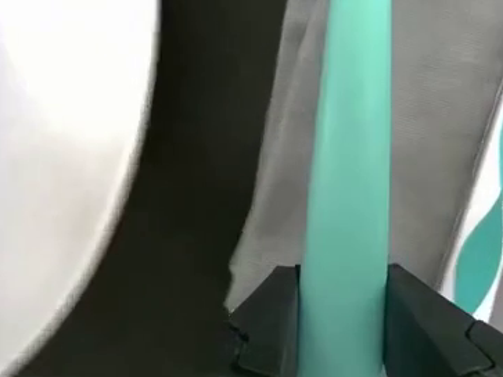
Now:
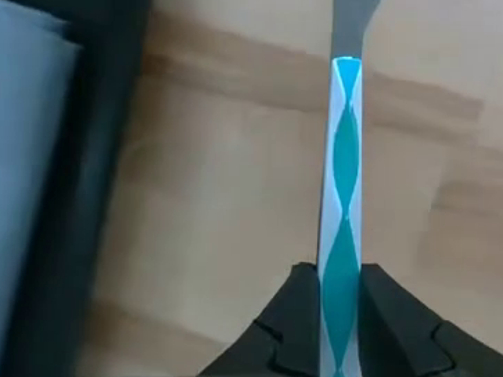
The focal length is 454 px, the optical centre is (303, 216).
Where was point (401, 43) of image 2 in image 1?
out of view
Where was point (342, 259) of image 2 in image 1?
moved
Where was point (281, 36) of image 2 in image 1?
out of view
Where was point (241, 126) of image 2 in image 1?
out of view
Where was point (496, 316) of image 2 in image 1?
out of view
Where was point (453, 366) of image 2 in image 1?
on the gripper
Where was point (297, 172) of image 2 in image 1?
out of view
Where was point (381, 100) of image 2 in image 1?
out of view
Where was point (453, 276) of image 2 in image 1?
out of view
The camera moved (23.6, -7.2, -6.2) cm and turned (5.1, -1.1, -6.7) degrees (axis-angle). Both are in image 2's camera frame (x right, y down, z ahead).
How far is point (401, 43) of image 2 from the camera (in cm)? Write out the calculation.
Same point in image 1: out of view, so can't triangulate
Depth ≈ 13.8 cm
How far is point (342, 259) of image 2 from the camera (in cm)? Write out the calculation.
Same point in image 1: it moved, so can't triangulate
Depth ≈ 9.8 cm
